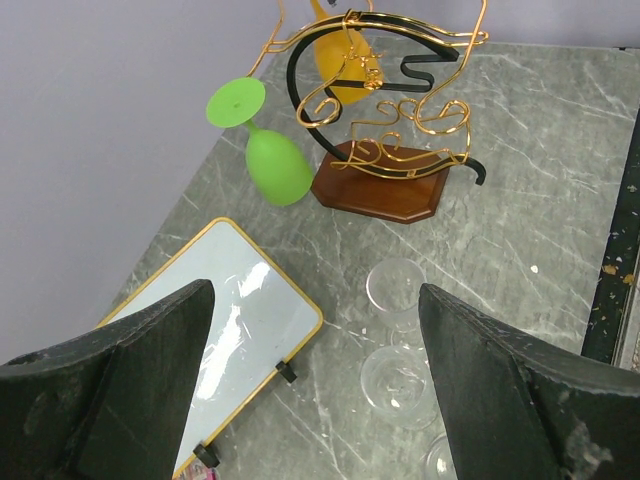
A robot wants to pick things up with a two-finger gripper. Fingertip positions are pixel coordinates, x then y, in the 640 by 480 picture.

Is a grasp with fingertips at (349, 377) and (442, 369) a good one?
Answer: Yes

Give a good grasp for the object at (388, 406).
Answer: [[363, 415], [434, 353]]

